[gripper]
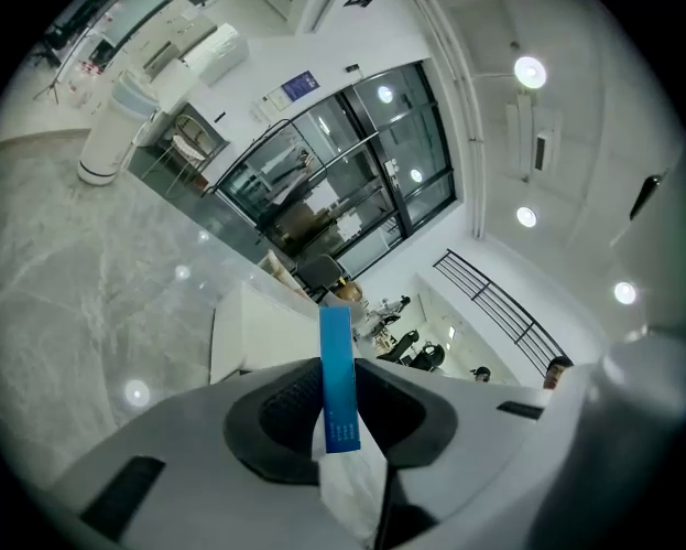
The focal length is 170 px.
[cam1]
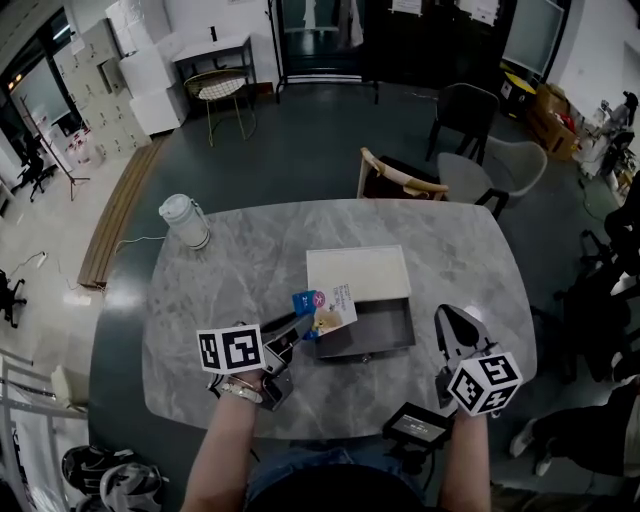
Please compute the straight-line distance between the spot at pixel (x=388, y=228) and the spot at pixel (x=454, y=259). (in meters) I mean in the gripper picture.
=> Somewhere around 2.34 m.
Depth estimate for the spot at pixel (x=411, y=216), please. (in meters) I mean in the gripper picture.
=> 3.85 m from the camera.
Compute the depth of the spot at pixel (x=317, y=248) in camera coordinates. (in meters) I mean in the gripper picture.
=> Looks like 3.37 m.
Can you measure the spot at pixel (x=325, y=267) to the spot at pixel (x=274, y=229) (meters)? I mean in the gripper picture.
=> About 1.69 m apart.
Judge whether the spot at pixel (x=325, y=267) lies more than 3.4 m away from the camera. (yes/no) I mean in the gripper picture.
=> No
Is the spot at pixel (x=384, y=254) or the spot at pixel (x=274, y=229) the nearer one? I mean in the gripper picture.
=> the spot at pixel (x=274, y=229)
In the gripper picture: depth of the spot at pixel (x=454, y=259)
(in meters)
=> Around 4.37 m.
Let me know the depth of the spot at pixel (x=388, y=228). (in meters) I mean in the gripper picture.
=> Depth: 3.82 m.
